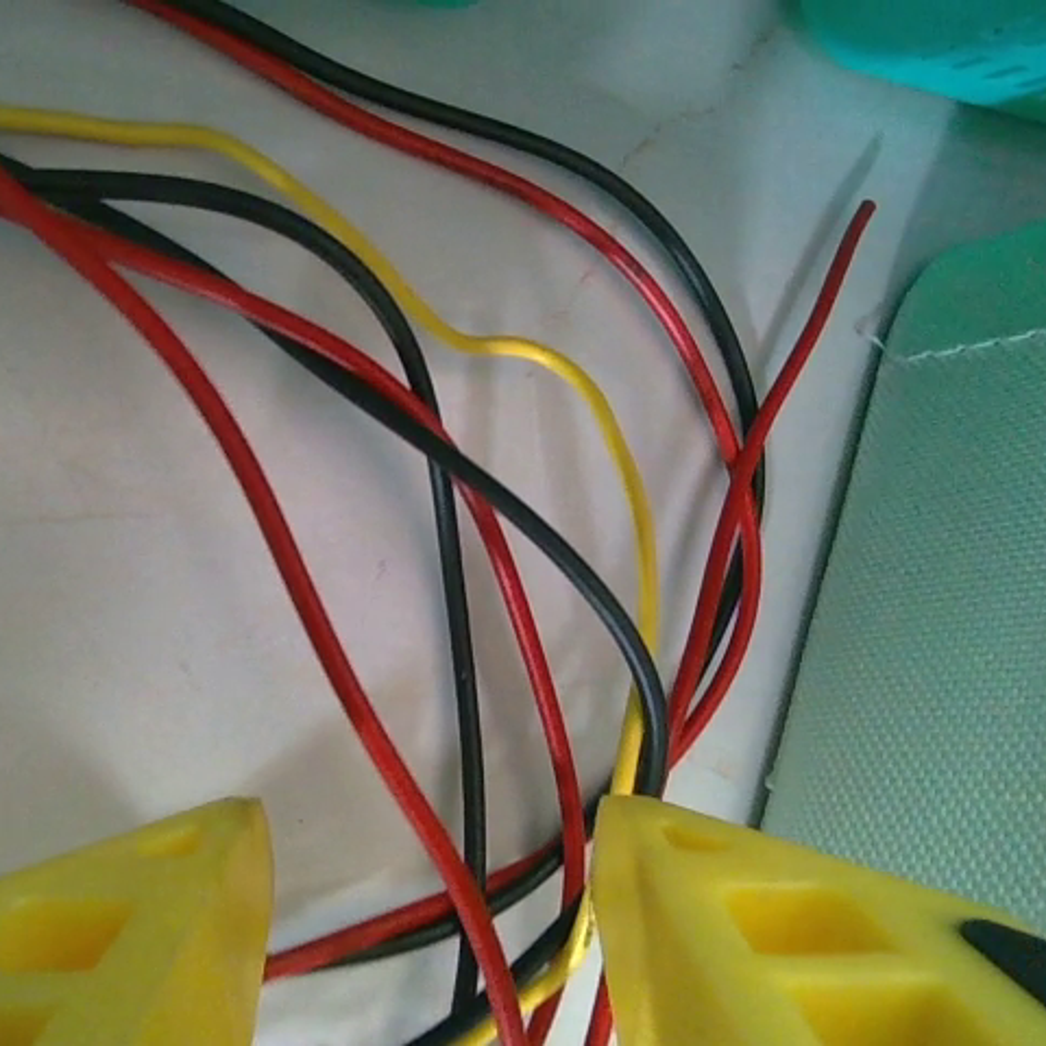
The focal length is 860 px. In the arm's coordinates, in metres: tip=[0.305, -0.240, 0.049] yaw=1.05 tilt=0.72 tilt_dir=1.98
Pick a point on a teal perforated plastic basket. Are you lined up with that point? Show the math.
Teal perforated plastic basket: pixel (1034, 59)
Going straight down, the gripper lands at: (328, 789)
Error right in the picture ≈ 0.130 m
Error up in the picture ≈ 0.129 m
Picture right, in the arm's axes = (cos(yaw), sin(yaw)) = (cos(1.05), sin(1.05)) = (0.498, 0.867)
Picture up, in the arm's axes = (-sin(yaw), cos(yaw)) = (-0.867, 0.498)
Move = error right × picture right + error up × picture up = 0.130 × (0.498, 0.867) + 0.129 × (-0.867, 0.498) = (-0.047, 0.177) m
Target = tip + move = (0.305, -0.240) + (-0.047, 0.177) = (0.258, -0.063) m
Distance to move = √((-0.047)² + 0.177²) = 0.183 m
Lined up (within 0.02 m)? 0.183 ≥ 0.02, so no
